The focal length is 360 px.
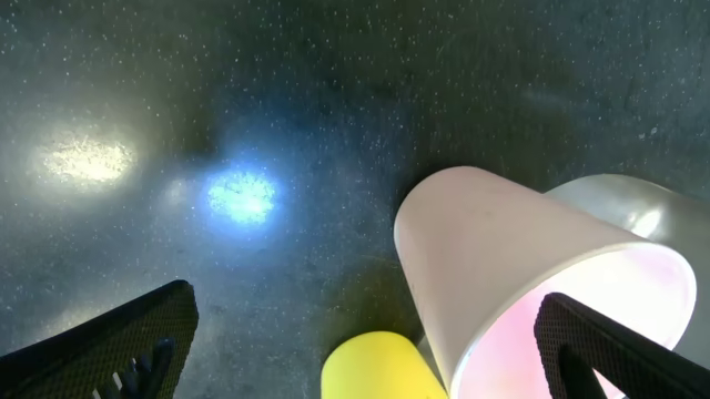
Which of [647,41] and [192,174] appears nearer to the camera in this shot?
[192,174]

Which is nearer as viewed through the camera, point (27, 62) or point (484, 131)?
point (27, 62)

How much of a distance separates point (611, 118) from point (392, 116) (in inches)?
4.65

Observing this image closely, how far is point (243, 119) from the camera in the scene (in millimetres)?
136

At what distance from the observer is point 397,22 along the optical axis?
136mm

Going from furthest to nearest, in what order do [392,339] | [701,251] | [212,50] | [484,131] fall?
[701,251]
[392,339]
[484,131]
[212,50]

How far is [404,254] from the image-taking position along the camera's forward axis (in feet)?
0.513

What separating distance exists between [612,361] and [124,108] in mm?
152

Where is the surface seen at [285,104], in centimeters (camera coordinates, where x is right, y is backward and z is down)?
(-2.4, -13.8, -3.7)

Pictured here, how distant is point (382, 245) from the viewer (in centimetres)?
17.9

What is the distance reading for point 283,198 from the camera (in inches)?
6.08

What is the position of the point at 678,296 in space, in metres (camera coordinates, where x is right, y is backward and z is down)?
(0.102, -0.110, 0.030)

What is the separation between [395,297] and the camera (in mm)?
196

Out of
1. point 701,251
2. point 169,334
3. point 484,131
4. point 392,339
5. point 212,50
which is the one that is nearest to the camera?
point 169,334

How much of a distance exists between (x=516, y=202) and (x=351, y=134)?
0.069m

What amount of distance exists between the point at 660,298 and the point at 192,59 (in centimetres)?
17.3

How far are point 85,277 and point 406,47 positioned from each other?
16.0 centimetres

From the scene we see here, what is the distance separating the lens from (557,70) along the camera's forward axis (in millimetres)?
160

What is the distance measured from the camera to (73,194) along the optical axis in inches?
5.20

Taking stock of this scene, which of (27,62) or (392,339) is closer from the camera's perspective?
(27,62)

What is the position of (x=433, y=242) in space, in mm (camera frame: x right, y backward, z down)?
(31, -131, 15)

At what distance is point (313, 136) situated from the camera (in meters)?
0.146

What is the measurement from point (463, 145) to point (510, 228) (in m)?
0.065
